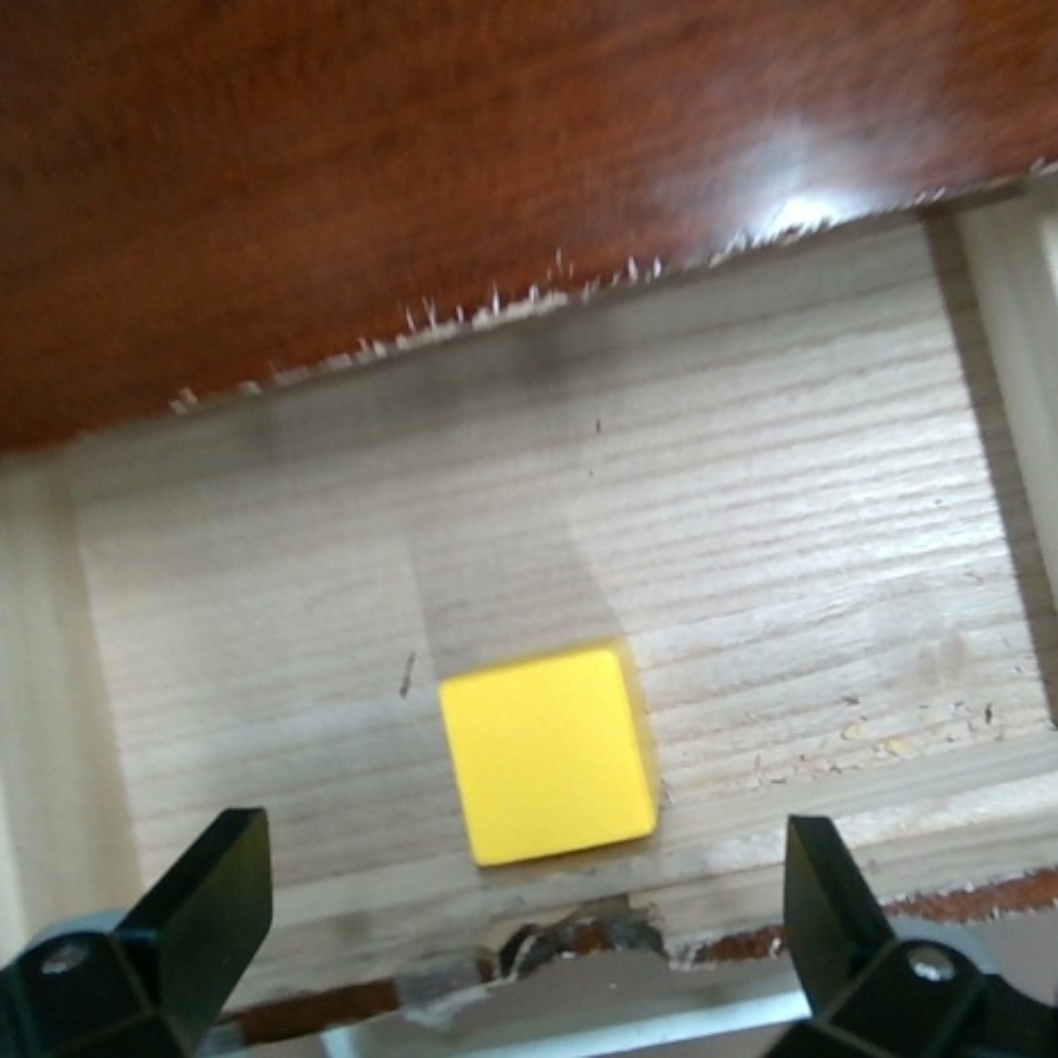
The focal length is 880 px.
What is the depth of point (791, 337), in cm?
27.7
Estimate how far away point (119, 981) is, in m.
0.103
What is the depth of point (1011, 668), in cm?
26.5
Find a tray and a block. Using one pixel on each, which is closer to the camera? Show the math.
Tray: pixel (818, 561), depth ≈ 27.2 cm
Block: pixel (541, 754), depth ≈ 22.9 cm
Depths: 22.9 < 27.2
Closer to the camera: block
